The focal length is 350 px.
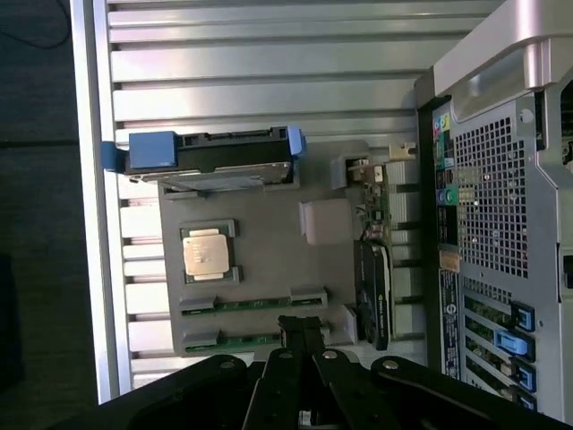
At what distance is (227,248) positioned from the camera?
0.348 metres

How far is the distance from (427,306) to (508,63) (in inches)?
9.35

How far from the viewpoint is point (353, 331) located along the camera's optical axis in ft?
1.086

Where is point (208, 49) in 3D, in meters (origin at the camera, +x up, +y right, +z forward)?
(0.175, -0.080, 0.363)

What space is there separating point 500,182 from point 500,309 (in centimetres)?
9.7

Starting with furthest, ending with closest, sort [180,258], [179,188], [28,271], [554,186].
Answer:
[28,271], [180,258], [179,188], [554,186]

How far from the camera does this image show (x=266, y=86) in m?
0.366

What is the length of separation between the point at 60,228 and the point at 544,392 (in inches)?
54.14

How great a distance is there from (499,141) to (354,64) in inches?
6.86

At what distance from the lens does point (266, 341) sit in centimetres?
34.9

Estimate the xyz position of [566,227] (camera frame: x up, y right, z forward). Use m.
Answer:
(-0.005, 0.165, 0.205)

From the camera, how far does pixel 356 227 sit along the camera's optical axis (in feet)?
1.174

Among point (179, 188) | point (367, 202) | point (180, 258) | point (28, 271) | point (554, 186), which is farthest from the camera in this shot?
point (28, 271)

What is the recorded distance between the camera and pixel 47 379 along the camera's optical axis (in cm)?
122.8

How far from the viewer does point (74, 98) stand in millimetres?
1211

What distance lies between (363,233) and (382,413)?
0.253 m

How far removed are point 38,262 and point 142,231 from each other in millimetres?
1120

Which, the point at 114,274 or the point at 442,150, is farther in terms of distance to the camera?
the point at 114,274

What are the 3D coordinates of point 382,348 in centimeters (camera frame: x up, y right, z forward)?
(-10.9, 8.2, 29.8)

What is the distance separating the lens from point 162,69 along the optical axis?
0.361 m

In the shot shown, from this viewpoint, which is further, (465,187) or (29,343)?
(29,343)

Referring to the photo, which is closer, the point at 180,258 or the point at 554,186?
the point at 554,186

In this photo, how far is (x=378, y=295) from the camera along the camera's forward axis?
0.958 feet
